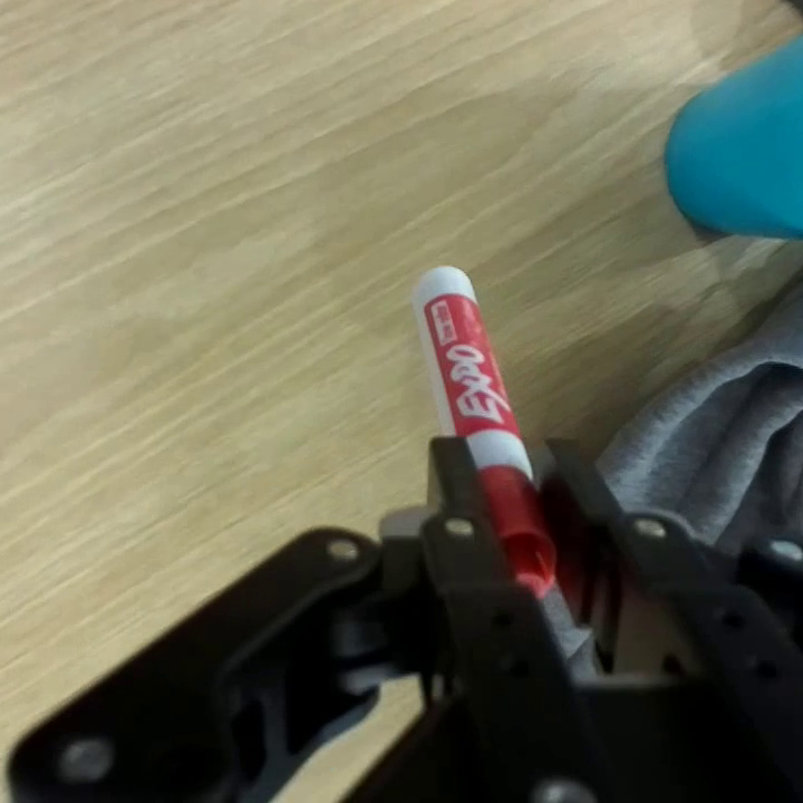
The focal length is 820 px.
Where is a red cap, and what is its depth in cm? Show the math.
Pixel: (513, 509)
Opposite edges: (499, 465), (544, 595)
Apparent size = sqrt((544 - 499)^2 + (595 - 465)^2) = 138 px
Physical size: about 2.7 cm
Distance from the camera = focal length * physical size / apparent size = 820 * 2.7 / 138 = 16.0 cm
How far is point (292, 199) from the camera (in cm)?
31.5
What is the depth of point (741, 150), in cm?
28.4
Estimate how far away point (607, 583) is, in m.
0.125
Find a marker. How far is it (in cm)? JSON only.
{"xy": [474, 416], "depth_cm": 17.8}
